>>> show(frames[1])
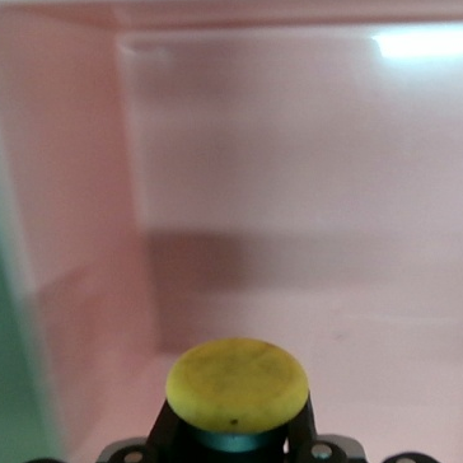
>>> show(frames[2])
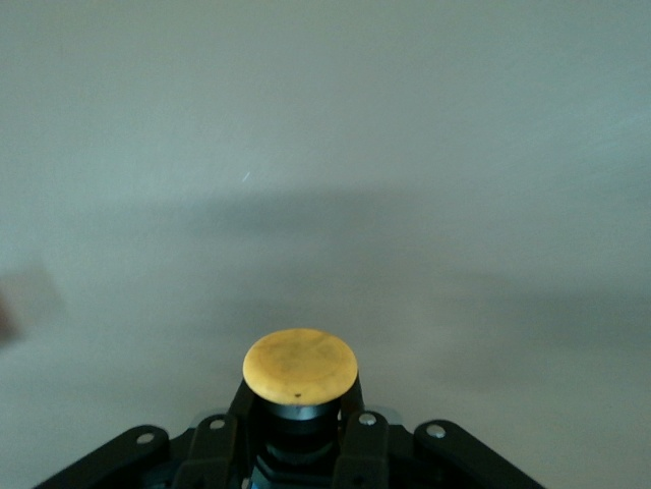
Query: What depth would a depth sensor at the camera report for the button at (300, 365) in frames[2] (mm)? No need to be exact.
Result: ~139 millimeters
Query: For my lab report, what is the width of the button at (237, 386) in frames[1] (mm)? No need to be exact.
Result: ~40 millimeters
